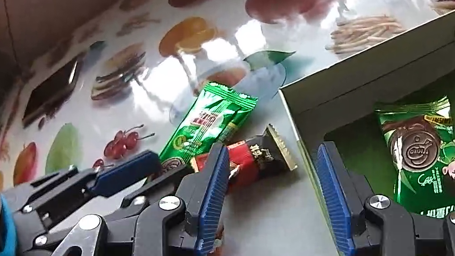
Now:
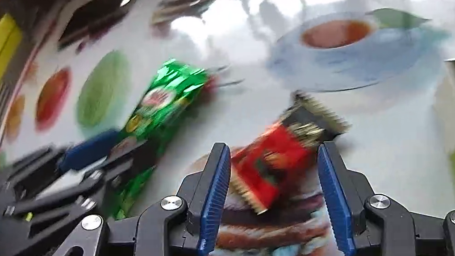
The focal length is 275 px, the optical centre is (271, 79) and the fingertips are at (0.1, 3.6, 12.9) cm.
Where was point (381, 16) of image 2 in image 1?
[252, 60]
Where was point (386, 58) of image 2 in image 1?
[258, 93]
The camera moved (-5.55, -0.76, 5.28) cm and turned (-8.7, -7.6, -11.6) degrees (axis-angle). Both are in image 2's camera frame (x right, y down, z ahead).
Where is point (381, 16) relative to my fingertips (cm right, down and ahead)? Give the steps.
In image 1: (252, 60)
Lens distortion: too large to triangulate
Estimated depth ≈ 18.7 cm
Right of the camera ≈ 8.1 cm
Down from the camera ≈ -4.6 cm
From the fingertips = (right, down, depth) − fingertips = (8.1, -4.6, 18.7) − (0.1, 3.6, 12.9) = (8.0, -8.2, 5.8) cm
Between the fingers? no
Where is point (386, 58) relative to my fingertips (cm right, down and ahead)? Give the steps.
In image 1: (258, 93)
Lens distortion: too large to triangulate
Estimated depth ≈ 16.7 cm
Right of the camera ≈ 7.5 cm
Down from the camera ≈ -1.3 cm
From the fingertips = (right, down, depth) − fingertips = (7.5, -1.3, 16.7) − (0.1, 3.6, 12.9) = (7.4, -4.9, 3.8) cm
Between the fingers? no
